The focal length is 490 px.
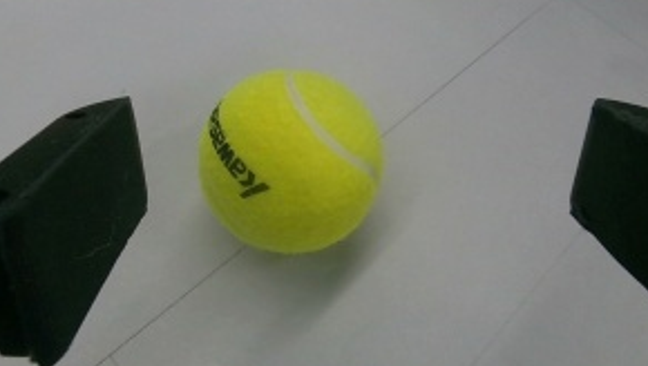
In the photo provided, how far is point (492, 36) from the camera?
0.268m

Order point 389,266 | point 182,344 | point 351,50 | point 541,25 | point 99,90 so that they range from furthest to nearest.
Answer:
point 541,25
point 351,50
point 99,90
point 389,266
point 182,344

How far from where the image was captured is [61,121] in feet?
0.270

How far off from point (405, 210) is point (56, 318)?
0.529 feet

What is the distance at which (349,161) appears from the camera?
15.6cm

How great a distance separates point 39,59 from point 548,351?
26.1 centimetres

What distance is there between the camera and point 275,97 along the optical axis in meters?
0.156

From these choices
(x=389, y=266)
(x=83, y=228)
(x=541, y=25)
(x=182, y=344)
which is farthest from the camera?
(x=541, y=25)

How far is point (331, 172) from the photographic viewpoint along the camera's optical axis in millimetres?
153

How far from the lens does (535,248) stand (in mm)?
211

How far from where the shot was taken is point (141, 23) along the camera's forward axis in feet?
0.810

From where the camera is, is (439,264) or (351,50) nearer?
(439,264)

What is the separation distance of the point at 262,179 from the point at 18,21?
0.181 metres

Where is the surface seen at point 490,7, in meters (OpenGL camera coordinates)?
(0.098, 0.103, -0.278)

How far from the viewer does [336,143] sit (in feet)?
0.505

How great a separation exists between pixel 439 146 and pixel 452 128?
1.3 centimetres

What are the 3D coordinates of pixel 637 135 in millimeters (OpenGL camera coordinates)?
(52, 8, -79)

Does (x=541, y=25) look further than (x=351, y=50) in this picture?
Yes

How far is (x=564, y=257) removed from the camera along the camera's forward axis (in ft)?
0.692

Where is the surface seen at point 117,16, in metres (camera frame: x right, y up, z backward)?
(-0.107, 0.086, -0.248)

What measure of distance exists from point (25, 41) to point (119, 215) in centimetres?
20.0

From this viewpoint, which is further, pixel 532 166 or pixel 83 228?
pixel 532 166

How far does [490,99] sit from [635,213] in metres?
0.176
